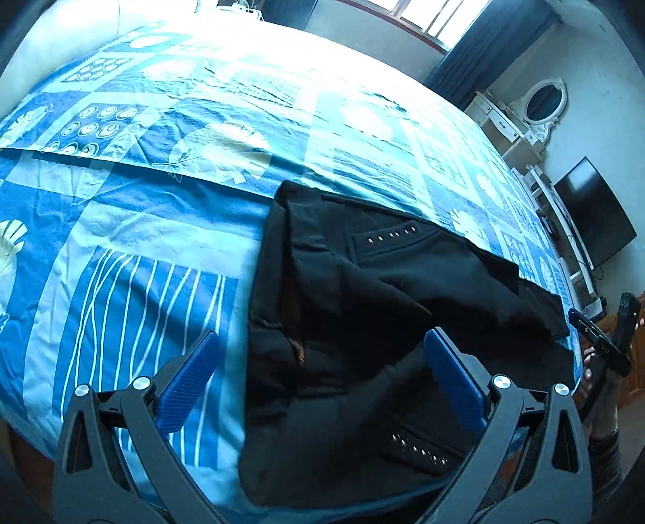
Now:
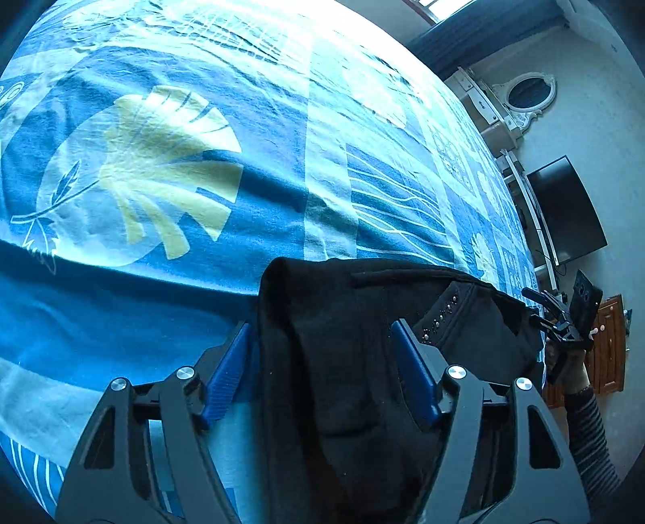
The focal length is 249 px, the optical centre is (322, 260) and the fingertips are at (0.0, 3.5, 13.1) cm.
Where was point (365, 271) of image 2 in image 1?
[331, 195]
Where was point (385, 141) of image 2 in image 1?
[367, 147]
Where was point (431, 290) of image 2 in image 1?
[389, 220]
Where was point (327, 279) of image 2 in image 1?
[306, 191]
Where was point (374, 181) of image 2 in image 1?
[352, 166]
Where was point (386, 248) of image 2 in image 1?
[353, 194]
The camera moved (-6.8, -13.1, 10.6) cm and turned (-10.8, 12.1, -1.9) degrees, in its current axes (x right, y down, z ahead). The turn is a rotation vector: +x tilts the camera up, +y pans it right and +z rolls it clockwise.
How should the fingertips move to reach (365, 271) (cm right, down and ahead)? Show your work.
In image 1: (331, 195)
Lens distortion: small
With the camera's turn undone = (331, 195) rotated by (10.8, -12.1, 1.9) degrees = (280, 140)
Disparity in y = 140 - 271 = -131 px
Pixels from centre = 140 - 260 = -120 px
Depth = (focal length * move down - pixels from centre * move ahead) / disparity = (249 * (-13.1) - (-120) * 10.6) / (-131) = (-3261.9 - (-1272)) / (-131) = -1989.9 / (-131) = 15.2 cm
Right of the camera = (x - centre x) * depth / focal length = (365 - 322) * 15.2 / 249 = 2.6 cm
Down from the camera = (y - centre y) * depth / focal length = (271 - 260) * 15.2 / 249 = 0.7 cm
Offset = (right, down, depth) - fingertips = (2.6, 0.7, 15.2) - (0.0, 3.5, 13.1) = (2.6, -2.8, 2.1) cm
Between the fingers? no
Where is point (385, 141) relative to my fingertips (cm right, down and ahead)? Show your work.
In image 1: (367, 147)
Lens distortion: significant, but it mostly cancels in the depth
With the camera's turn undone = (367, 147) rotated by (10.8, -12.1, 1.9) degrees = (321, 88)
Disparity in x = 321 - 385 = -64 px
Pixels from centre = 321 - 322 = -1 px
Depth = (focal length * move right - pixels from centre * move ahead) / disparity = (249 * (-6.8) - (-1) * 10.6) / (-64) = (-1693.2 - (-10.6)) / (-64) = -1682.6 / (-64) = 26.3 cm
Right of the camera: about 7.4 cm
Down from the camera: about -14.0 cm
Offset = (right, down, depth) - fingertips = (7.4, -14.0, 26.3) - (0.0, 3.5, 13.1) = (7.4, -17.5, 13.2) cm
Between the fingers? no
